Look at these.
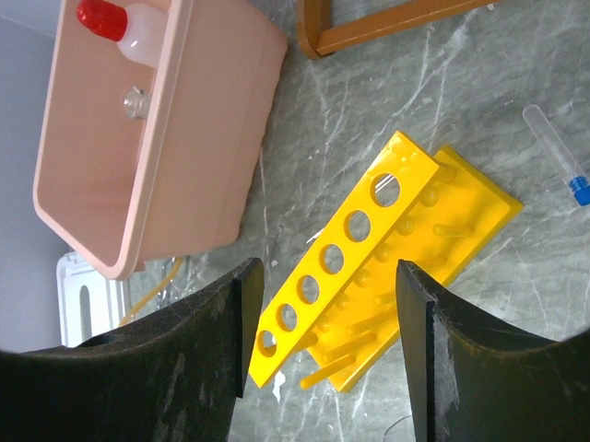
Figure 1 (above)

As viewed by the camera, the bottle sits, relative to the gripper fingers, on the left.
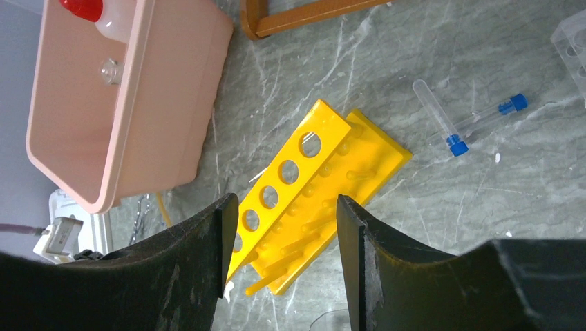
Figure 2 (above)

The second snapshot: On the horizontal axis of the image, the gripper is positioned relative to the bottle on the right.
